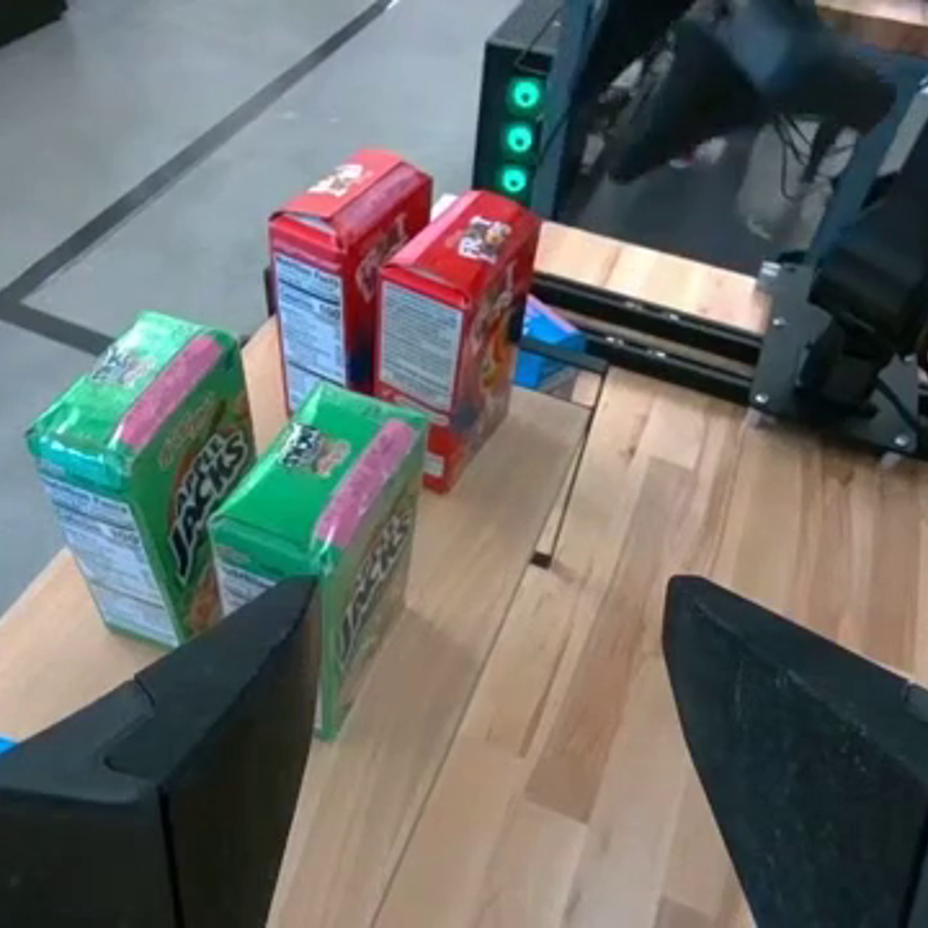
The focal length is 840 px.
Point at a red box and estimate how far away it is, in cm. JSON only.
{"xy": [351, 220], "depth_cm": 35.1}
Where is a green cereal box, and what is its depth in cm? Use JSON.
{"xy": [140, 442], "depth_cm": 26.7}
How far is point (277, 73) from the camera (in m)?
3.015
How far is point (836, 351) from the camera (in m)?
0.636
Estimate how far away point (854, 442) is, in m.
0.648
